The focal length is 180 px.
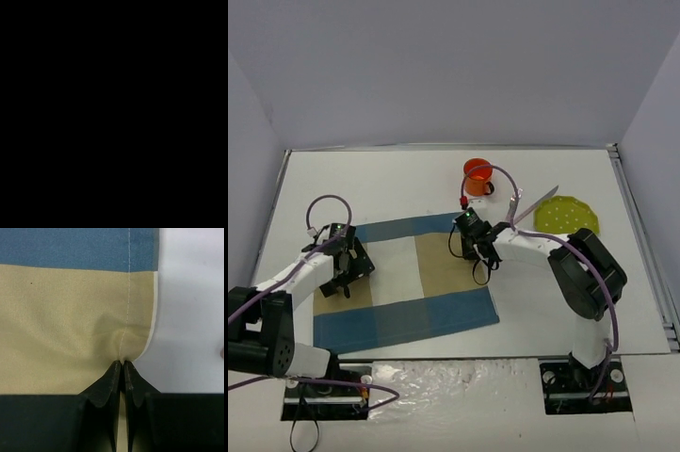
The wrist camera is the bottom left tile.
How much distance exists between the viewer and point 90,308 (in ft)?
0.45

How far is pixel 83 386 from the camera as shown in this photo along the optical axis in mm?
153

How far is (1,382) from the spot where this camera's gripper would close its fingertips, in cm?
10.3

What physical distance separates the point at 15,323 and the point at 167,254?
12.3 centimetres

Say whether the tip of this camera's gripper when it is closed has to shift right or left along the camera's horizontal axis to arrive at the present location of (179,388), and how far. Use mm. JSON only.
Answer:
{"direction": "right", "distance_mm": 47}

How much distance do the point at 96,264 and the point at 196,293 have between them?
7.5 cm

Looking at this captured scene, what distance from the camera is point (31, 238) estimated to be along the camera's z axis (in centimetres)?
13.1

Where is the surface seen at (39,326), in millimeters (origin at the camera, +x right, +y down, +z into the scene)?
(-55, -11, 143)

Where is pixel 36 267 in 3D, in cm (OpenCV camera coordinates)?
(-5.4, -5.2, 13.5)

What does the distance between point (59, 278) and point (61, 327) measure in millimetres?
35

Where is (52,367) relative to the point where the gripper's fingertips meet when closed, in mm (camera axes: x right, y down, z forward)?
(-56, 2, 4)

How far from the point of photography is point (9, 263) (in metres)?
0.14

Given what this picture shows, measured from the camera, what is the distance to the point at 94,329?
140mm

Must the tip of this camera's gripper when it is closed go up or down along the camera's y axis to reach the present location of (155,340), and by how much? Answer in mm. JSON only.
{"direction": "up", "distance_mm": 20}

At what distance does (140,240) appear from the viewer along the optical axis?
12.3 cm

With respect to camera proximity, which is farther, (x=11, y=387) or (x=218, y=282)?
(x=11, y=387)

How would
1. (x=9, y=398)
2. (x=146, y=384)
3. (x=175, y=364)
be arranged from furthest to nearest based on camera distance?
(x=175, y=364), (x=146, y=384), (x=9, y=398)

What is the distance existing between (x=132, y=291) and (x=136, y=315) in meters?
0.02

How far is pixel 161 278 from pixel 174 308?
2.3 cm

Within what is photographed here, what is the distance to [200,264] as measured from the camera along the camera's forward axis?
0.12 metres

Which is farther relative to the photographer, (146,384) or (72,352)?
(72,352)

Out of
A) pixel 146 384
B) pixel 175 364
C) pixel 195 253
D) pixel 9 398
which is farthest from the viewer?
pixel 175 364

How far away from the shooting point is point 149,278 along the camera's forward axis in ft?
0.42

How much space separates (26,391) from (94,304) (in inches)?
3.71

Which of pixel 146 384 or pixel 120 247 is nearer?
pixel 146 384

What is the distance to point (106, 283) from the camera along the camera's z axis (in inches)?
5.23

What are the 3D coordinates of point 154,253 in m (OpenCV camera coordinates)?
(0.030, -0.060, 0.125)
